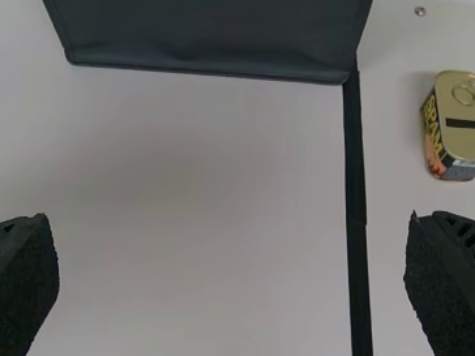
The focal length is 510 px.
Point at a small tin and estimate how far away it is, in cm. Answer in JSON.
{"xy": [463, 142], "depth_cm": 46.3}
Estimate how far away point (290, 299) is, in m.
0.438
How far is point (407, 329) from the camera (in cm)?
43.4
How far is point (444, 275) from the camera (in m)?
0.094
